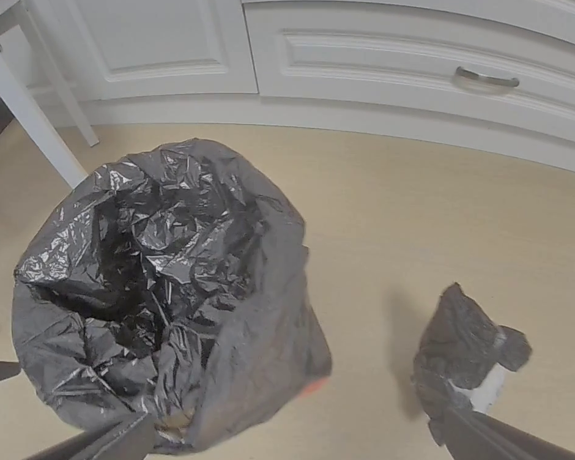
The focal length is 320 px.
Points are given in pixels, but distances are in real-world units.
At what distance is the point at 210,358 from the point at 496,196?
0.56 metres

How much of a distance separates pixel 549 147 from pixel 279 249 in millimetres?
627

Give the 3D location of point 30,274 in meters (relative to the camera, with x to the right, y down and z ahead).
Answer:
(-0.215, 0.033, 0.219)

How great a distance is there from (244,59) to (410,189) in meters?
0.38

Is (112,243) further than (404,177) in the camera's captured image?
No

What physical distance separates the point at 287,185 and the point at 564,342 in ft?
1.70

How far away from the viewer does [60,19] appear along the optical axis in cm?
49.9

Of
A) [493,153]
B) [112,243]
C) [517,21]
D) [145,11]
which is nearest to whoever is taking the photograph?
[112,243]

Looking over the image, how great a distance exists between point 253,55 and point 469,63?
362 millimetres

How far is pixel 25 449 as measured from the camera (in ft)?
1.08

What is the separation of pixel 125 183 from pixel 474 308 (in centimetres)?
33.5

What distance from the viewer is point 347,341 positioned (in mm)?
399

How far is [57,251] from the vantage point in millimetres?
233

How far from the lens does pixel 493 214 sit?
489 mm

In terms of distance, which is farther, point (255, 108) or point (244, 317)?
point (255, 108)

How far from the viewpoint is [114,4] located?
1.548 ft

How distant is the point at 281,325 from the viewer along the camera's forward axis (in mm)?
179

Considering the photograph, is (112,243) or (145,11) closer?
(112,243)

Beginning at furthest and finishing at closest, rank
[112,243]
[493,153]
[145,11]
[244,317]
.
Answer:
[493,153] → [145,11] → [112,243] → [244,317]

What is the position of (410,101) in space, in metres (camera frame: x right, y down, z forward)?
(0.218, -0.232, 0.529)

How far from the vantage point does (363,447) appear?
32.0 cm

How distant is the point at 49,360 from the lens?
0.17 m

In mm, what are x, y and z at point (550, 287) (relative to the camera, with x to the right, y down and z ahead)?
(414, 82, 402)
